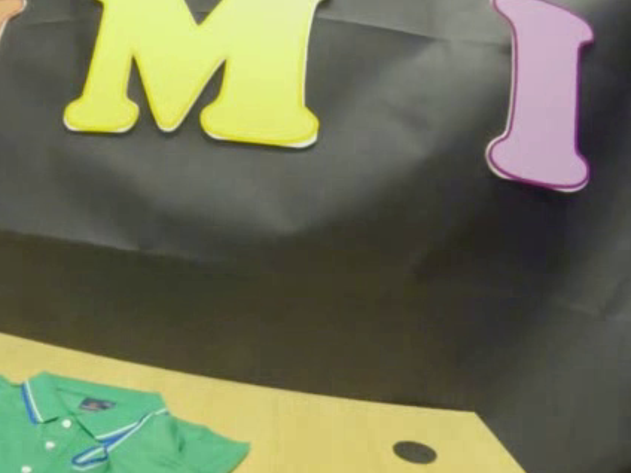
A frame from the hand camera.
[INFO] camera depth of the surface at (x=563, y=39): 0.570 meters
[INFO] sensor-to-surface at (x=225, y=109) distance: 0.581 meters
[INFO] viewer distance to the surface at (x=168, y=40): 0.584 meters
